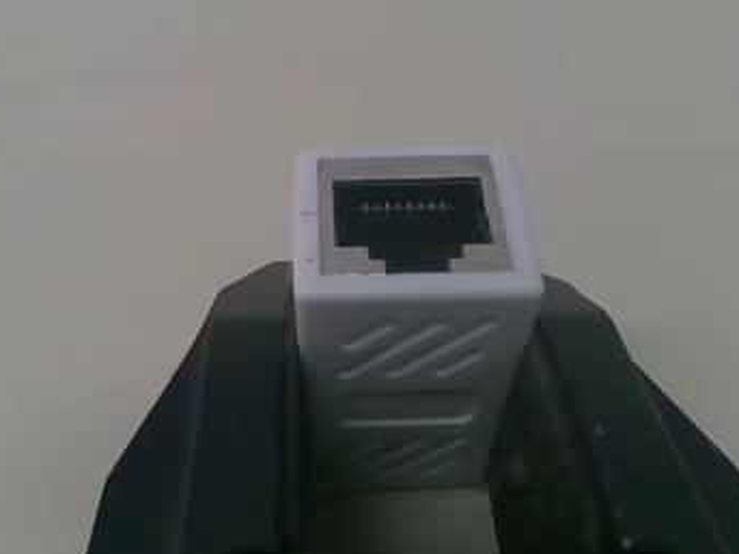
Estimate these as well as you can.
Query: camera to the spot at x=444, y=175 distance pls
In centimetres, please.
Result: Around 7.9 cm
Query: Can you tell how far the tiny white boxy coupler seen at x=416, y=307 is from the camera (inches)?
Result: Around 2.8 in
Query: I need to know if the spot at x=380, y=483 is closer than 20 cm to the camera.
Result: Yep
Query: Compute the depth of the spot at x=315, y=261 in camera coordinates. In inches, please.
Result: Around 2.8 in
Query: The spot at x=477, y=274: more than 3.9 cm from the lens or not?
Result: Yep
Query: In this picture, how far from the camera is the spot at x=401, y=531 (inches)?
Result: Around 3.5 in
